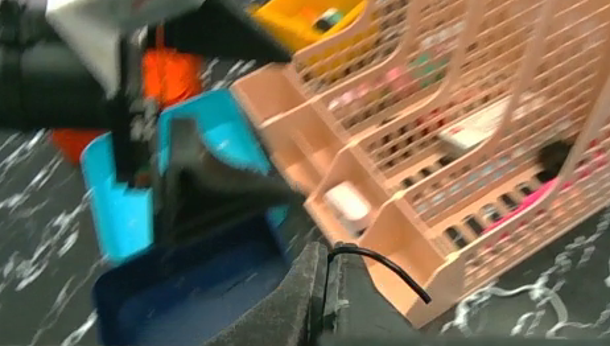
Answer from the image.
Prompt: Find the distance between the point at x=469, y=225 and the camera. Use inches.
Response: 22.9 inches

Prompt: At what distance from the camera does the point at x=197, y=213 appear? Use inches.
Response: 11.2 inches

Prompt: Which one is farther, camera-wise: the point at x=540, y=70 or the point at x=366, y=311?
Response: The point at x=540, y=70

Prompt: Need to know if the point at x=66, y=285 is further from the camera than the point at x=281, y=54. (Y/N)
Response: Y

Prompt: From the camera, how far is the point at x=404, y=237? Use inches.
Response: 21.5 inches

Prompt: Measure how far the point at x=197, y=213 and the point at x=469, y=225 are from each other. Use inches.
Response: 14.7 inches

